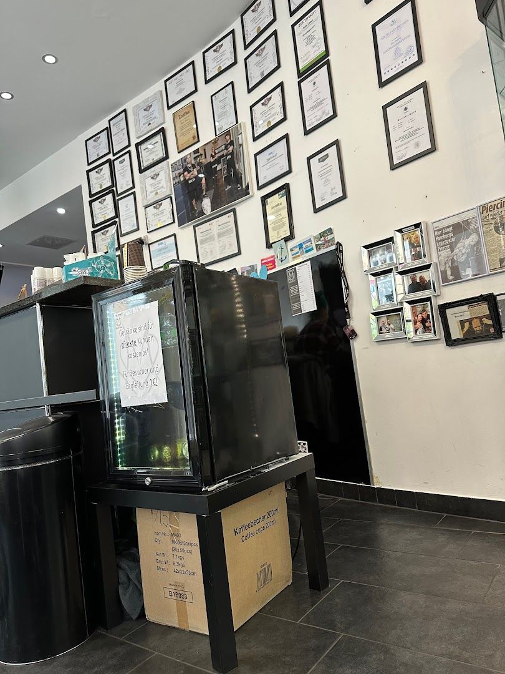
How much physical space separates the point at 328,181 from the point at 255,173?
2.19ft

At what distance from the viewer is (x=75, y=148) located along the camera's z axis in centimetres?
491

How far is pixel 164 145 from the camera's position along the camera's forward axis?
13.1 feet

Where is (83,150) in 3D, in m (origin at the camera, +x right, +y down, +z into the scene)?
(-1.68, -1.86, 4.82)

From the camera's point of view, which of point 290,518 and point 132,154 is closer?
point 290,518

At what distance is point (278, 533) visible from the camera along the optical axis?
68.6 inches

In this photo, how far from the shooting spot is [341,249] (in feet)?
9.29

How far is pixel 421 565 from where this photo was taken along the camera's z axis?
1.84m

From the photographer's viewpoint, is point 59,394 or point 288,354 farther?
point 288,354

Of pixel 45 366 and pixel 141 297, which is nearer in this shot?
pixel 141 297

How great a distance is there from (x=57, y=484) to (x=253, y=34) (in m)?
3.18

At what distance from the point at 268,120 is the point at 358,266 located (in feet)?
4.14

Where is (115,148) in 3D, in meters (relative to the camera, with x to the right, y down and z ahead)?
(-1.27, -1.74, 4.46)

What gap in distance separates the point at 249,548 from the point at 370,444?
134 cm

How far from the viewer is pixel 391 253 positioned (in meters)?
2.58

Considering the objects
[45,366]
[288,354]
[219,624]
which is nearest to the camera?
[219,624]

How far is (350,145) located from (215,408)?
78.5 inches

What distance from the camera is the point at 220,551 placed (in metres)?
1.34

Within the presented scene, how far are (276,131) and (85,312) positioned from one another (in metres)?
1.95

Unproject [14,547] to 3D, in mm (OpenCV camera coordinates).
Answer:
(-737, 650, 1490)

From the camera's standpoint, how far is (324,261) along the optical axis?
2.92 m

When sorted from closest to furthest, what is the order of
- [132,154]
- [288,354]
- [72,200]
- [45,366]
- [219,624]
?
[219,624] → [45,366] → [288,354] → [132,154] → [72,200]

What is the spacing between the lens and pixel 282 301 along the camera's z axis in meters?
3.21
